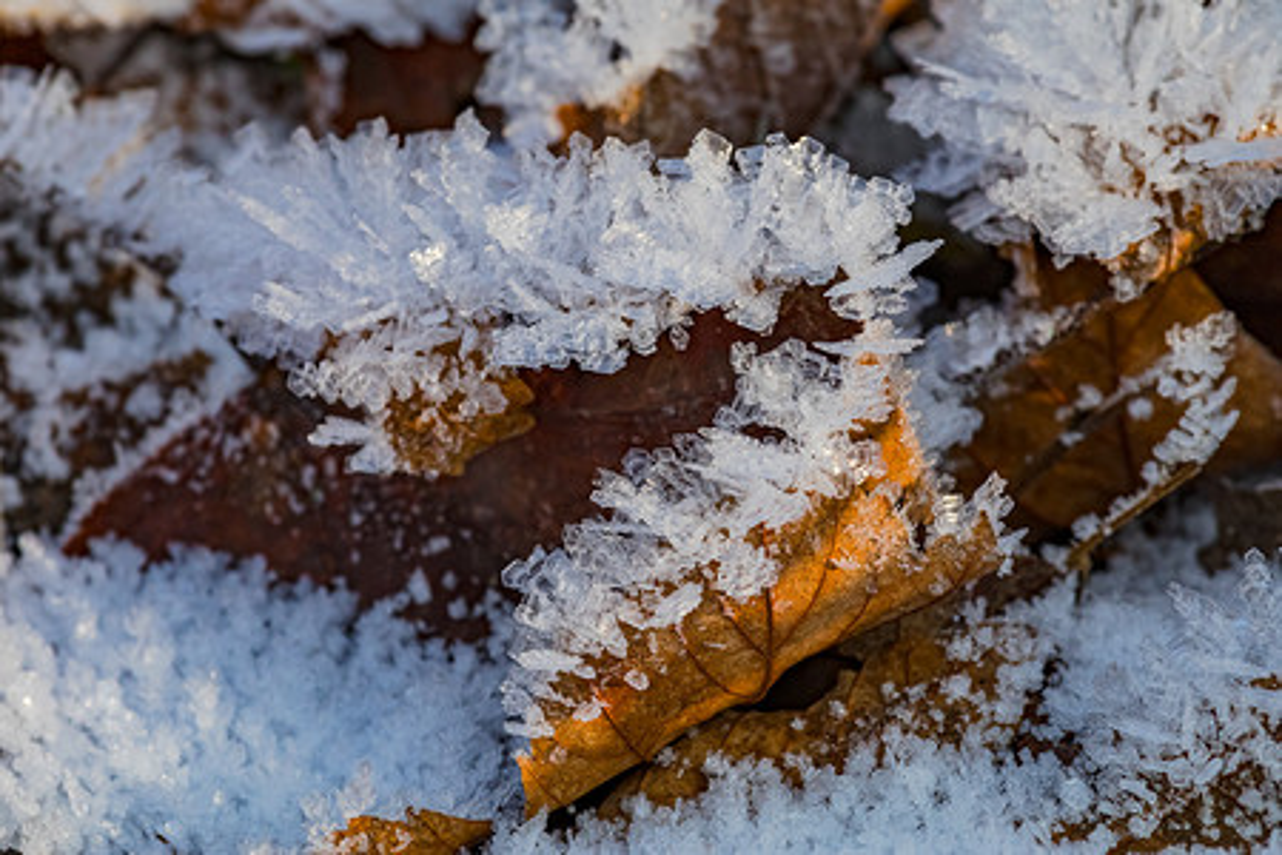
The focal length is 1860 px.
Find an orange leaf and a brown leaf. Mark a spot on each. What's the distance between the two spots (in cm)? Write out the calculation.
Orange leaf: at (753, 634), depth ~ 14.3 cm
Brown leaf: at (425, 517), depth ~ 16.2 cm
Difference in the image plane ~ 2.9 cm
Depth difference = 16.2 - 14.3 = 1.9 cm
Total distance = sqrt(difference in the image plane**2 + depth difference**2) = sqrt(2.9**2 + 1.9**2) = 3.5 cm
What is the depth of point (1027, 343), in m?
0.155
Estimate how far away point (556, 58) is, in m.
0.167
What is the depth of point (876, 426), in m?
0.142
